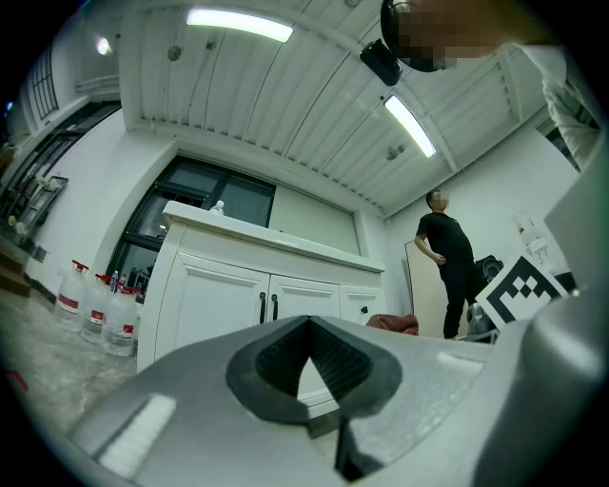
depth from camera for the spot at pixel (291,111)
1.57 meters.
Range to the spot at pixel (208,230)?
0.41 meters.
Tell me which of the spot at pixel (253,187) and the spot at pixel (397,262) sits nearer to the lens.
The spot at pixel (253,187).
Q: distance between the spot at pixel (397,262) and the spot at pixel (324,136)?
2.70 meters.
Pick the nearer of the spot at pixel (324,136) and the spot at pixel (187,190).
The spot at pixel (187,190).
